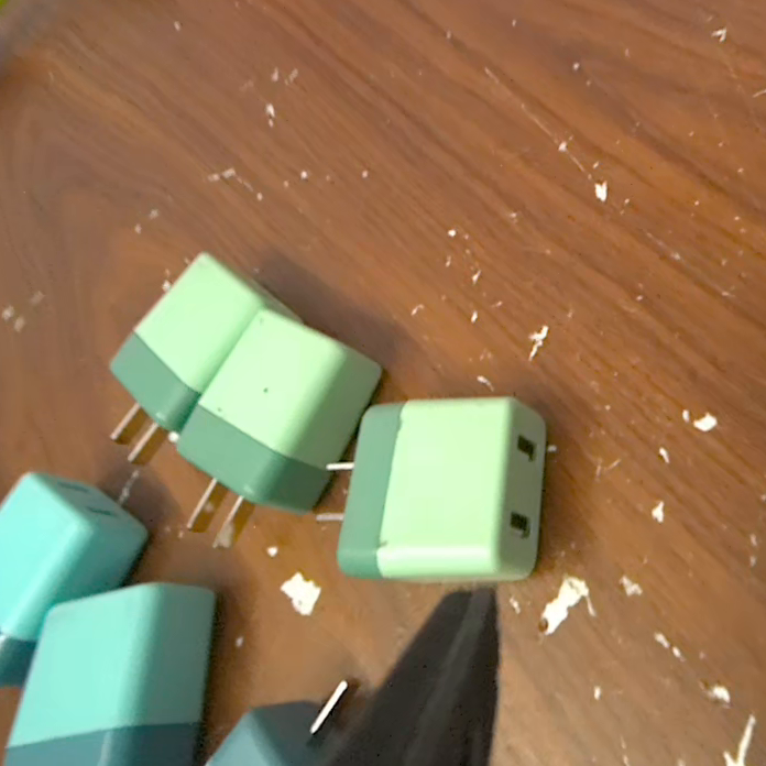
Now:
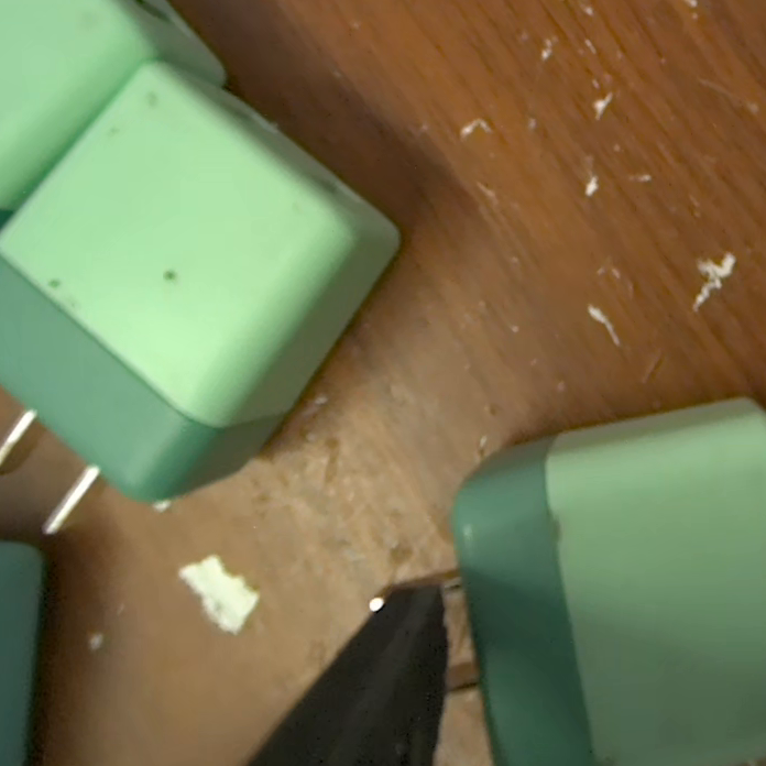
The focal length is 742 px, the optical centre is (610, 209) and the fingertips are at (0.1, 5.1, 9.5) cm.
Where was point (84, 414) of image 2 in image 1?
[232, 468]
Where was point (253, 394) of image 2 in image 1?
[304, 439]
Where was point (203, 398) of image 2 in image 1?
[280, 442]
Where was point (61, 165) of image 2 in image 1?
[225, 363]
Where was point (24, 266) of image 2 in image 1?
[208, 407]
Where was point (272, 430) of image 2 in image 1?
[324, 484]
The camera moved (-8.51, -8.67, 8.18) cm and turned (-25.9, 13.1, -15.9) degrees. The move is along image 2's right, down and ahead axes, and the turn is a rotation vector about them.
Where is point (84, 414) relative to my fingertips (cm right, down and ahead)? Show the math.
Same point in image 1: (232, 468)
Lens distortion: small
Corrected for the turn = (232, 468) rotated by (25.9, -13.1, 15.9) degrees = (-21, -16)
Shift in y = -16 - 414 = -430 px
Pixels from centre = -16 - 209 = -225 px
Depth = (focal length · move down - pixels from centre · move ahead) / shift = (742 · (-8.67) - (-225) · 8.18) / (-430) = (-6433.14 - (-1840.5)) / (-430) = -4592.64 / (-430) = 10.7 cm
Right of the camera ≈ -7.6 cm
Down from the camera ≈ 2.8 cm
From the fingertips = (right, down, depth) - fingertips = (-7.6, 2.8, 10.7) - (0.1, 5.1, 9.5) = (-7.7, -2.3, 1.2) cm
Between the fingers? no
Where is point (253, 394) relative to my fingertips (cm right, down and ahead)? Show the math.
Same point in image 1: (304, 439)
Lens distortion: small
Corrected for the turn = (304, 439) rotated by (25.9, -13.1, 15.9) degrees = (74, -24)
Shift in y = -24 - 394 = -418 px
Pixels from centre = -24 - 209 = -233 px
Depth = (focal length · move down - pixels from centre · move ahead) / shift = (742 · (-8.67) - (-233) · 8.18) / (-418) = (-6433.14 - (-1905.94)) / (-418) = -4527.2 / (-418) = 10.8 cm
Right of the camera ≈ -5.2 cm
Down from the camera ≈ 2.5 cm
From the fingertips = (right, down, depth) - fingertips = (-5.2, 2.5, 10.8) - (0.1, 5.1, 9.5) = (-5.3, -2.6, 1.3) cm
Between the fingers? no
